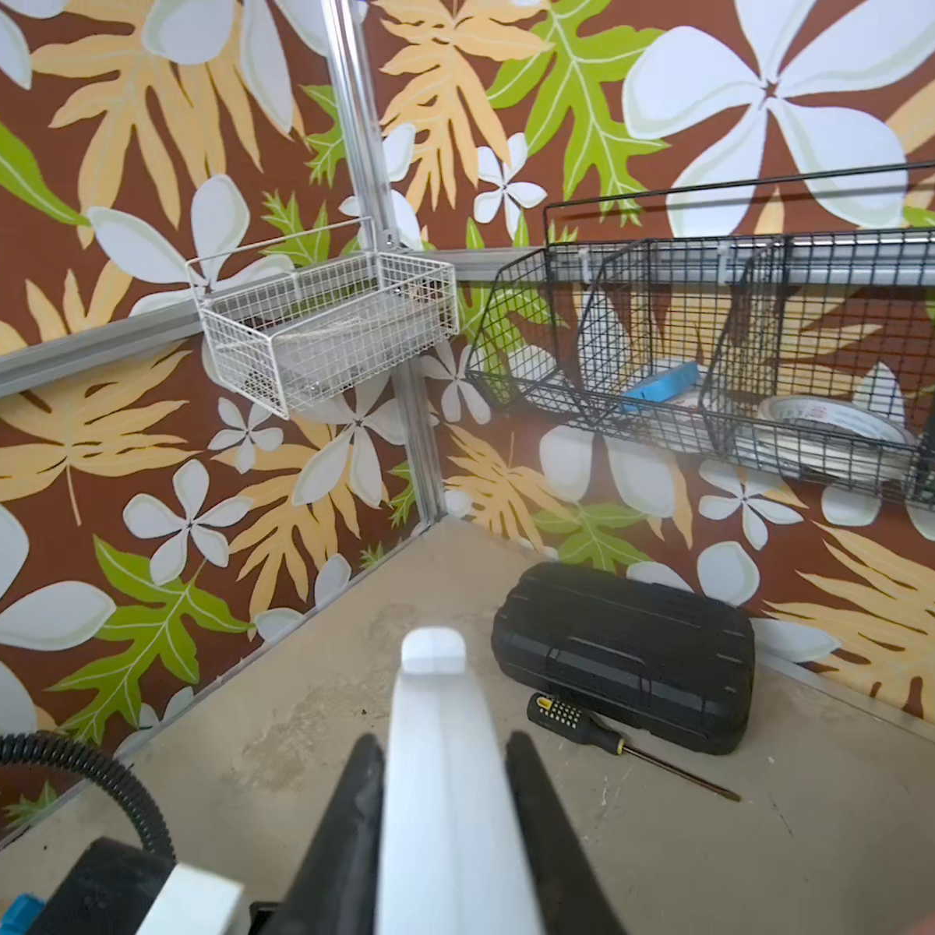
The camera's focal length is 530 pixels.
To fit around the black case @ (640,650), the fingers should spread 14.1cm.
